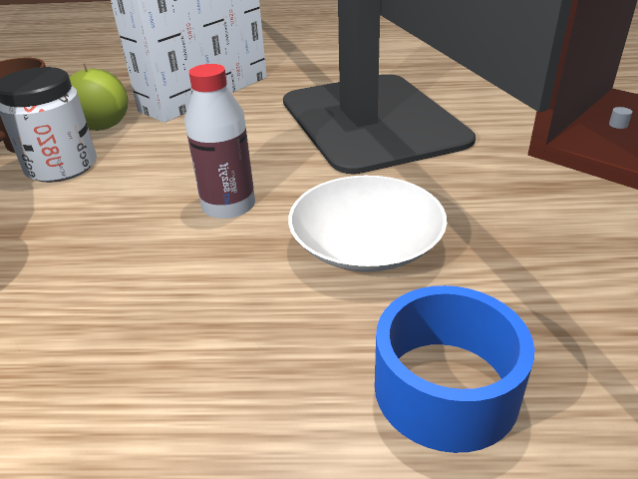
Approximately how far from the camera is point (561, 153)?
1.899ft

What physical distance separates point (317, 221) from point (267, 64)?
434 mm

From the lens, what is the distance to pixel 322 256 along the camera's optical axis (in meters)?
0.434

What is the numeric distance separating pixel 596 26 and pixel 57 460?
595 mm

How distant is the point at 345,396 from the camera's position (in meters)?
0.366

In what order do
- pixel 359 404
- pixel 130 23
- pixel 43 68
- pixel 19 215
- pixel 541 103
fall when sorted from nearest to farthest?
pixel 359 404, pixel 541 103, pixel 19 215, pixel 43 68, pixel 130 23

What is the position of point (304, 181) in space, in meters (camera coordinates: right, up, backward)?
(-0.015, 0.060, -0.581)

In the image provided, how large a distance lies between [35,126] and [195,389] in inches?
13.30

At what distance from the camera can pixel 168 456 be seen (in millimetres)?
337

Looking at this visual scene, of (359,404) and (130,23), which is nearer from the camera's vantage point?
(359,404)

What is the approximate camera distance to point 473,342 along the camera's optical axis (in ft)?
1.267

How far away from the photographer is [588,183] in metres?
0.557

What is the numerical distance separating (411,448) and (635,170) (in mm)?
373

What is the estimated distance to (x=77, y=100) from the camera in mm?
582

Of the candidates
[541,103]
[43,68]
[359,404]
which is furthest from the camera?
[43,68]

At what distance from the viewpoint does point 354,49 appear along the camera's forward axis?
606mm

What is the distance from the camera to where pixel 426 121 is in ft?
2.156

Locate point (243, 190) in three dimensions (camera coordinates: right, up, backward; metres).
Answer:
(-0.069, 0.046, -0.525)

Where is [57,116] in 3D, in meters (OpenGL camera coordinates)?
(-0.258, 0.121, -0.560)

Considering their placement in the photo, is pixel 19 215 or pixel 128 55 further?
pixel 128 55

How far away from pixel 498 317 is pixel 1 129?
22.73 inches

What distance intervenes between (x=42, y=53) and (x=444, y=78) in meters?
0.651

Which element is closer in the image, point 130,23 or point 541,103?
point 541,103
